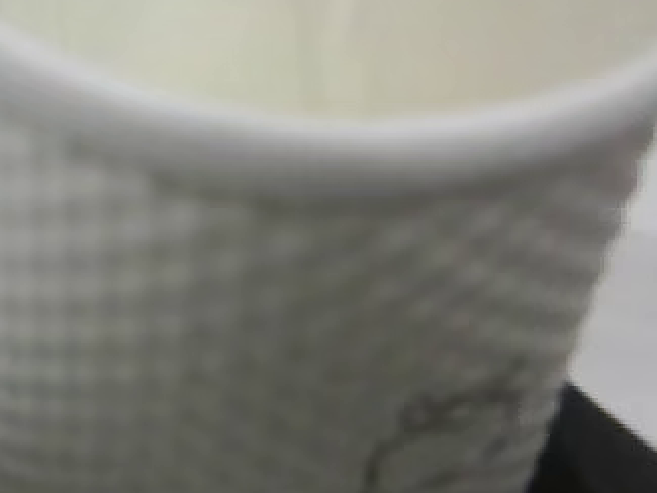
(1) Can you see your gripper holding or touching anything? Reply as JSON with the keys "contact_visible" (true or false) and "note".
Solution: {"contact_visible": false, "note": "No grip or contact can be clearly seen; only a black shape shows in the bottom right corner."}
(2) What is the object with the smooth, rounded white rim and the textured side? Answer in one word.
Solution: Cup
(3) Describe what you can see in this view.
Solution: A pale cup with a bumpy, textured side and a smooth white rim fills most of the blurry view. There are some dark markings low on its side, and a pale surface shows at the right. Something black is partly visible in the bottom right corner.
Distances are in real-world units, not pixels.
(4) How much distance lies between point column 470, row 61 and point column 253, row 409, point to point?
Solution: Between point column 470, row 61 and point column 253, row 409, the distance is 6 cm.
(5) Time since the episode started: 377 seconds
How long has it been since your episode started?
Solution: It has been 377 seconds since the episode started.
(6) What depth would a depth sensor at the camera report for point column 51, row 283?
Solution: The scene depth at point column 51, row 283 is 7 cm.
